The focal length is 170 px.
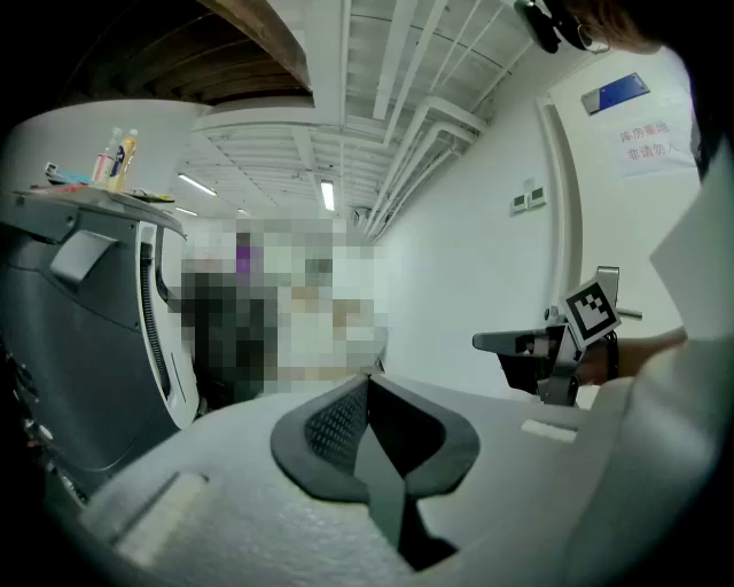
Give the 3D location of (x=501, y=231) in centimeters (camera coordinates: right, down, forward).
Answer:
(80.3, -35.6, 83.9)

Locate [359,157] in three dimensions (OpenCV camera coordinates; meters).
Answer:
(-0.082, -1.825, 2.021)

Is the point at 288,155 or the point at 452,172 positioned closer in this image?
the point at 452,172

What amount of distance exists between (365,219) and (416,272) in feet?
8.707

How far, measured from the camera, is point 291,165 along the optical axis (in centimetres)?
234.2

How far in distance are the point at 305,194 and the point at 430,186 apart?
2831mm

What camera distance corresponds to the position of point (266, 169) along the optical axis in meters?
2.488

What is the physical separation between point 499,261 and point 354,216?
12.394 ft

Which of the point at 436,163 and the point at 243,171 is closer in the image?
the point at 436,163

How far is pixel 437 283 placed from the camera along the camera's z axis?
1.463m

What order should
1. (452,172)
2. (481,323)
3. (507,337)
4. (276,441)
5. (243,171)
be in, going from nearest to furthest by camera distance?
(276,441) → (507,337) → (481,323) → (452,172) → (243,171)

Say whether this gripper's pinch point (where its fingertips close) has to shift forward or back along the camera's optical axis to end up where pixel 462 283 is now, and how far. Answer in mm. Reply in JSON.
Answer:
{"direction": "forward", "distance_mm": 1030}

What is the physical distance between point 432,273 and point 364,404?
160.9cm

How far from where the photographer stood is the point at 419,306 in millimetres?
1702

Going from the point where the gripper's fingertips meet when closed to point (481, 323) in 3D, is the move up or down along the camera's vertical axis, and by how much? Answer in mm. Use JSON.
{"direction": "down", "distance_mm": 142}

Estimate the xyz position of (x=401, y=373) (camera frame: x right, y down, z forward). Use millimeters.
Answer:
(384, 870, 1710)

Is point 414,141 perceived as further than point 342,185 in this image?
No

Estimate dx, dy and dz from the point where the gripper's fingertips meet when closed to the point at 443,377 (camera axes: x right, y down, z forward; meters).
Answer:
(0.548, 0.569, 0.995)

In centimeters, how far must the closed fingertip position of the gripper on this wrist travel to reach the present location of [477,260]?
119.8

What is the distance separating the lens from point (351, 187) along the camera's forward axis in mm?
2887

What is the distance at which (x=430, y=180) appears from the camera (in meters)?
1.861

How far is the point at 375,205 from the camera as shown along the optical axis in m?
2.835

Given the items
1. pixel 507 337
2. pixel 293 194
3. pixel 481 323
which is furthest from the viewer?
pixel 293 194

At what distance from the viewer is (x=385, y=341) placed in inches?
94.01

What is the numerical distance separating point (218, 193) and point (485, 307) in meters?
5.825

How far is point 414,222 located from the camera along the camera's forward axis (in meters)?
2.182

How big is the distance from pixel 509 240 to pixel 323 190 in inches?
105.33
